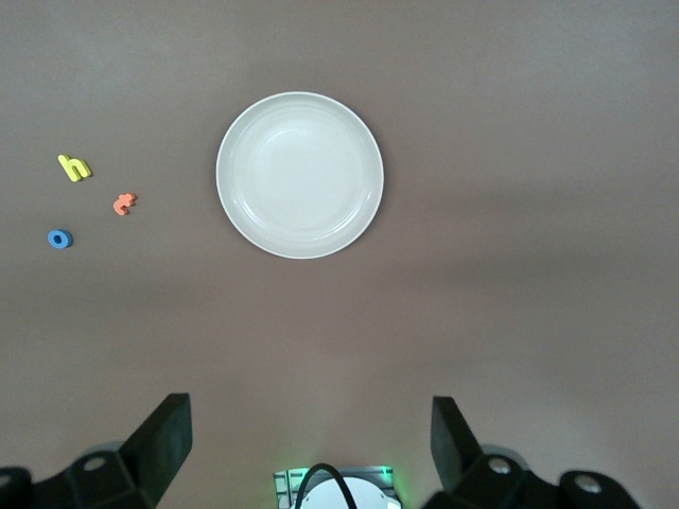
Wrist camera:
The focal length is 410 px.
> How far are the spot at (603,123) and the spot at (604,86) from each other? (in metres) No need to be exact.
0.04 m
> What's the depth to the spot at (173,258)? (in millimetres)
544 mm
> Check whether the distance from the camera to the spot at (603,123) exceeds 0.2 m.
yes
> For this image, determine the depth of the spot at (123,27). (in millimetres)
451 mm
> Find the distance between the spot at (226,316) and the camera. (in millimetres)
574 mm
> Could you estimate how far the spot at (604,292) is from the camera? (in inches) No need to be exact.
22 in
